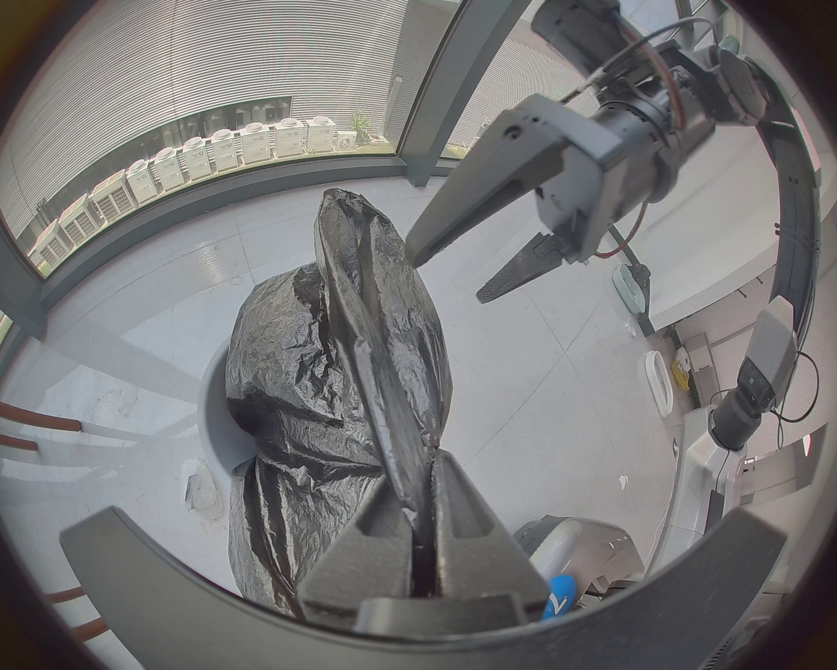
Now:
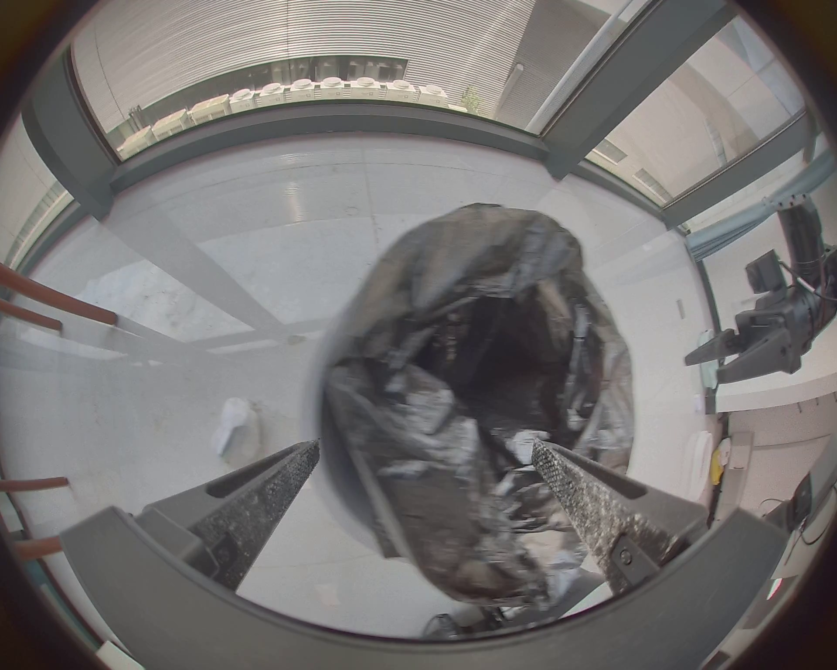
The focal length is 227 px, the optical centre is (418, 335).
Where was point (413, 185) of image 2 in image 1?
[284, 240]
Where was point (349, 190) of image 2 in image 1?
[231, 262]
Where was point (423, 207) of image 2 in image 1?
[294, 257]
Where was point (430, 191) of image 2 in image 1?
[298, 241]
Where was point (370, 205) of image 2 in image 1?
[251, 270]
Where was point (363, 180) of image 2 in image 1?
[241, 249]
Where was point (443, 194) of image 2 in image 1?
[311, 240]
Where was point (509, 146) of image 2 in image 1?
[368, 173]
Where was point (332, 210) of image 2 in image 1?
[221, 284]
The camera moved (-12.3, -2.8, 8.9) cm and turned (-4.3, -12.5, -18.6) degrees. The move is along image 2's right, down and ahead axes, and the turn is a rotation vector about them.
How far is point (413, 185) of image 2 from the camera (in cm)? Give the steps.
Match in image 1: (284, 240)
Lens distortion: too large to triangulate
Depth by eye: about 46.0 cm
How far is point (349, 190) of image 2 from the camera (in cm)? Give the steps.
Match in image 1: (231, 262)
Lens distortion: too large to triangulate
Depth by eye: about 41.6 cm
